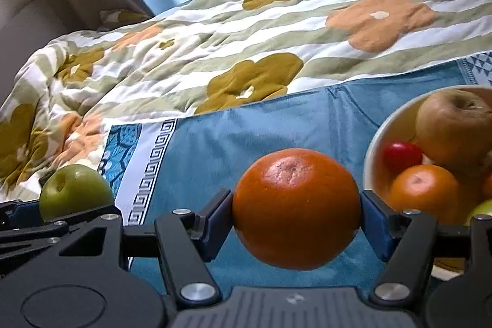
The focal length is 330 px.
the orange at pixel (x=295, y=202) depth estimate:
12 centimetres
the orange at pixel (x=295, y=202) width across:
5 centimetres
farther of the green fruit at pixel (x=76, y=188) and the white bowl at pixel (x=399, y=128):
the white bowl
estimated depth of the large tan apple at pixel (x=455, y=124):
24 centimetres
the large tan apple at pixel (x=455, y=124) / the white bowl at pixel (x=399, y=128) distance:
7 centimetres
